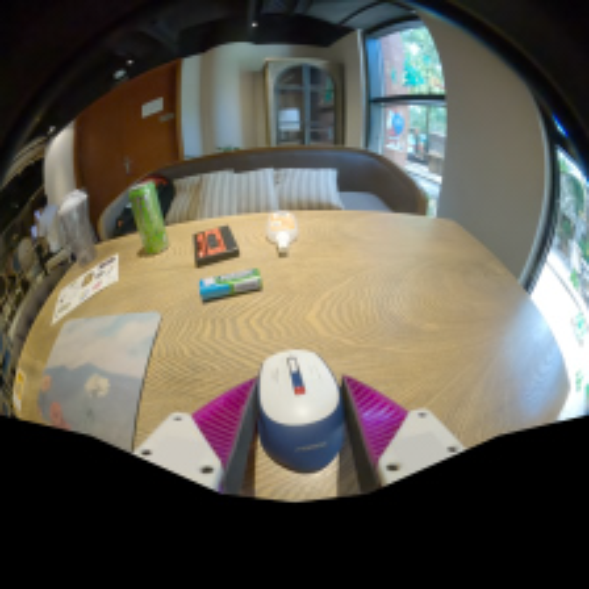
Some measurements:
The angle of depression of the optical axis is 40°.
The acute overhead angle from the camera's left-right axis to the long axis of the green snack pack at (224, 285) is 15°.
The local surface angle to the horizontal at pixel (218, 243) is 1°.
